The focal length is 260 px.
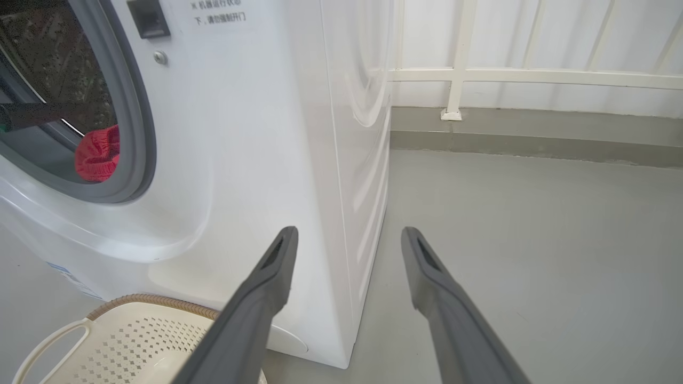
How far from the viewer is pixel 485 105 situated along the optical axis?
39.47 inches

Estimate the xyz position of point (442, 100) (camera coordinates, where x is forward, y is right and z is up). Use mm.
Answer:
(961, 388, 335)

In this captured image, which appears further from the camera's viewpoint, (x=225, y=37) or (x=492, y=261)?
(x=492, y=261)

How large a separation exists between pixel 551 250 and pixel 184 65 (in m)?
0.693

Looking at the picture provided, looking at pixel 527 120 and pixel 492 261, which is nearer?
pixel 492 261

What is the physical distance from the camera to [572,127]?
859 mm

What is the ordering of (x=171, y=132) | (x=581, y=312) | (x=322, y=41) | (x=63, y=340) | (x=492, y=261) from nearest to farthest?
(x=322, y=41) → (x=171, y=132) → (x=63, y=340) → (x=581, y=312) → (x=492, y=261)

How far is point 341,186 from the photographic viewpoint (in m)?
0.229

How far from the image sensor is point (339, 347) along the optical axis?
0.310 meters

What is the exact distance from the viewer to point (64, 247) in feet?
1.232

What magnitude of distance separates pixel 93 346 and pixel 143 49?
43.7 centimetres

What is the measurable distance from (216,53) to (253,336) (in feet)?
0.428

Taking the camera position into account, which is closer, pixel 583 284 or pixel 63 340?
pixel 63 340

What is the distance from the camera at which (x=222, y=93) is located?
14.2 cm

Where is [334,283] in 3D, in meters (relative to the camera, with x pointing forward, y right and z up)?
(0.242, -0.004, -0.087)

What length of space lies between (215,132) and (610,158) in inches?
45.04

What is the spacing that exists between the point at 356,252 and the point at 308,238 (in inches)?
5.72

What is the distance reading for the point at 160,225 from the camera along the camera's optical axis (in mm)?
288

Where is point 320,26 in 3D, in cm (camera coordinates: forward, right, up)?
(14.6, -1.0, 9.3)

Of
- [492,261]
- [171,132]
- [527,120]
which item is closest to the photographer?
[171,132]

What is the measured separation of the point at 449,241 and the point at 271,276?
577mm

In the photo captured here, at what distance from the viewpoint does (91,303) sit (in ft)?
1.776

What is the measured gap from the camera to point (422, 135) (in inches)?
35.19
